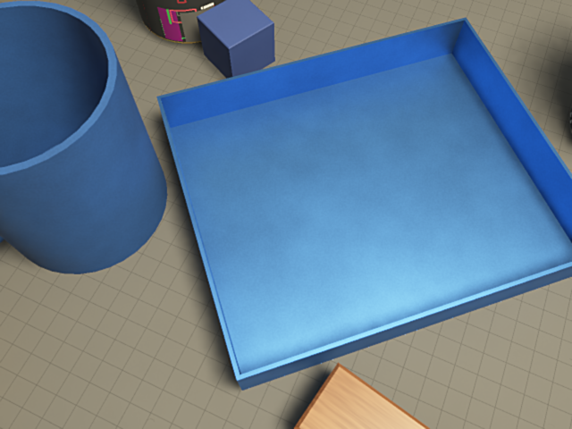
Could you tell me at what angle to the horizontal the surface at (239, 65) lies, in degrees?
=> 90
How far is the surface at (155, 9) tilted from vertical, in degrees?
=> 0
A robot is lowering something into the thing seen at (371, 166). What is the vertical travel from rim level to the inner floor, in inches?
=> 1
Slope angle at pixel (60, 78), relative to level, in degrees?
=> 90
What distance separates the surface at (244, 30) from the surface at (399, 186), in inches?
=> 5
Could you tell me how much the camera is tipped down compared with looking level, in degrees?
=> 63
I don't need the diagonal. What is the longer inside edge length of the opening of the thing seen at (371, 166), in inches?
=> 7
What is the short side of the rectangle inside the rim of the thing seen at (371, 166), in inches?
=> 6
